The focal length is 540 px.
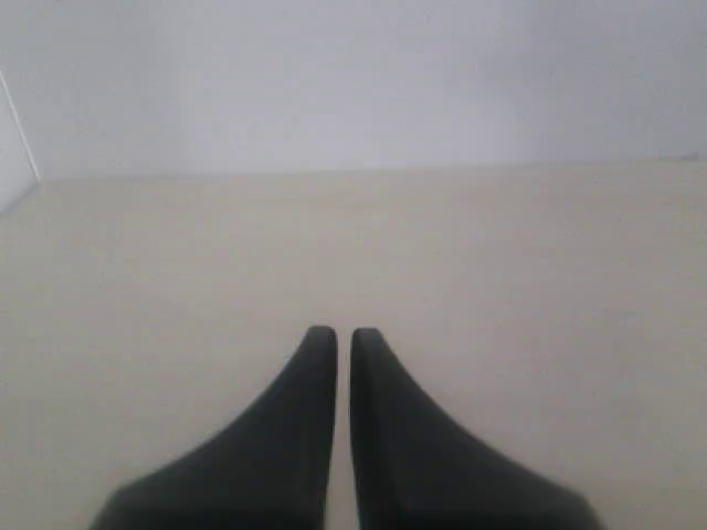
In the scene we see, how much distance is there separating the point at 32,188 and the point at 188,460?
0.727 m

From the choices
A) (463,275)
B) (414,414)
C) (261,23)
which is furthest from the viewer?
(261,23)

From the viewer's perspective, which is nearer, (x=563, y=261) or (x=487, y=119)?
(x=563, y=261)

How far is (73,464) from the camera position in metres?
0.327

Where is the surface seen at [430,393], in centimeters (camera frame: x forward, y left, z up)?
(35.7, -5.2, -10.0)

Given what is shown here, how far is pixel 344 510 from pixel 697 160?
0.584 meters

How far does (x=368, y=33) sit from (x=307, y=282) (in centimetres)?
28.3

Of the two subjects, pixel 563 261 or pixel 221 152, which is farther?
pixel 221 152

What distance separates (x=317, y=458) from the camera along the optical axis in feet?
0.232

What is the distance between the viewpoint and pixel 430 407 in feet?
0.268

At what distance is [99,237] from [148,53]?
0.208m

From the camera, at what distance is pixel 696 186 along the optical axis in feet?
1.922

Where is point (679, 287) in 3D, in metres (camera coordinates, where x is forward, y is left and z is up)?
(0.438, -0.262, -0.038)

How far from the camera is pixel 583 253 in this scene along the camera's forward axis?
19.18 inches

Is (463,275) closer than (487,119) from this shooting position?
Yes

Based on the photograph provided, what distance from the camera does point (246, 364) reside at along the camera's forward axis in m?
0.390

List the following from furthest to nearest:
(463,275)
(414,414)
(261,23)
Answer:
(261,23)
(463,275)
(414,414)

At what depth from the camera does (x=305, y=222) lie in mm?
567

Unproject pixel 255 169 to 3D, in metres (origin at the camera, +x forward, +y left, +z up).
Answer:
(0.673, 0.119, 0.088)

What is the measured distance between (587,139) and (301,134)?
33.6 cm

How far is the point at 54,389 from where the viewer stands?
38.1 cm

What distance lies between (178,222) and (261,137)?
0.145 meters

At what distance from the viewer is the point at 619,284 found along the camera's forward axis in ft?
1.464
